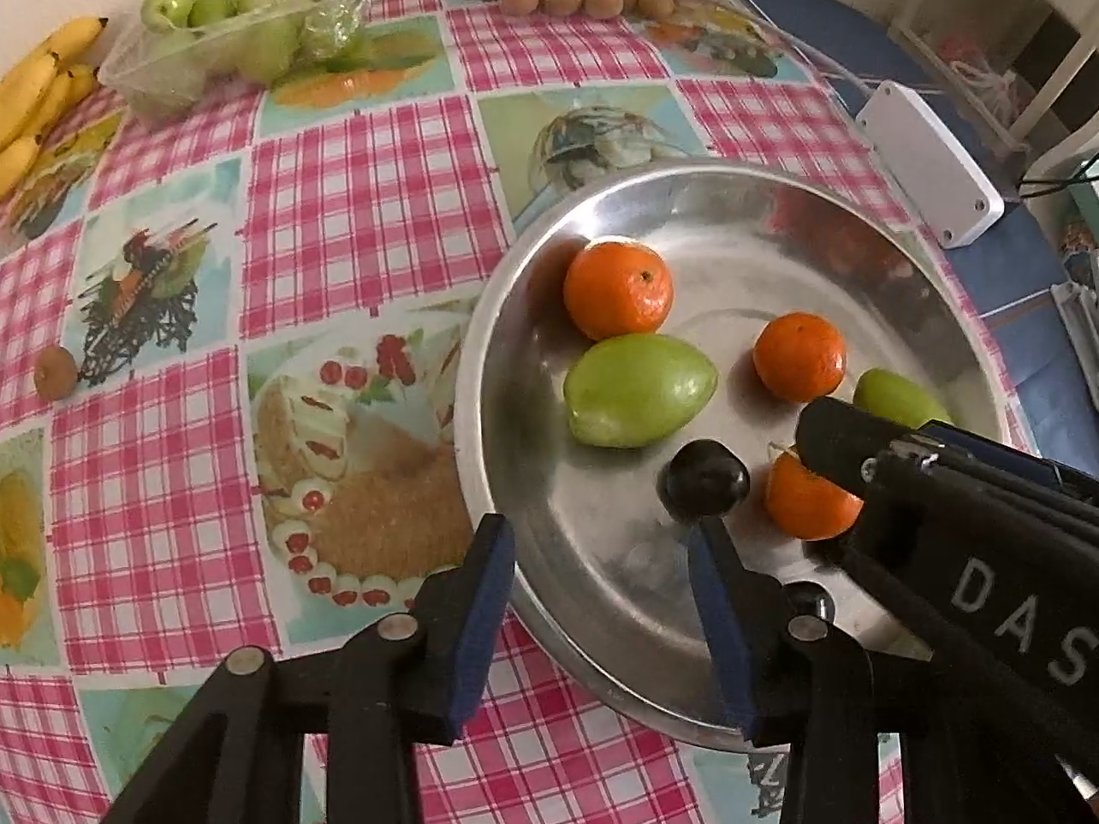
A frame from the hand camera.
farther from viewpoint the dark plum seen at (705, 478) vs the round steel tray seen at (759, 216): round steel tray
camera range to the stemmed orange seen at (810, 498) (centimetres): 16
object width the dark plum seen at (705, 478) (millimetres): 31
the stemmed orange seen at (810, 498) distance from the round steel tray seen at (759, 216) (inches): 5
